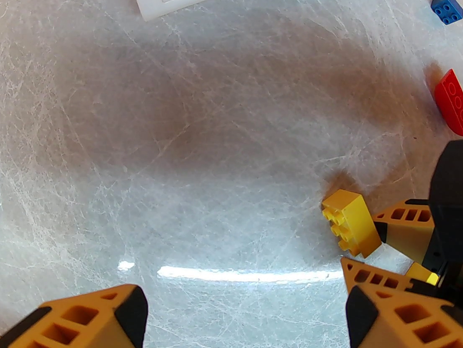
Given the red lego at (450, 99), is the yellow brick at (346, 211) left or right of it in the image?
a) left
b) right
a
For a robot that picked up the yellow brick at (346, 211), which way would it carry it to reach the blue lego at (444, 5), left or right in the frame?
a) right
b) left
a
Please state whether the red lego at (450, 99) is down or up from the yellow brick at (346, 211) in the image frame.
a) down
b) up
b
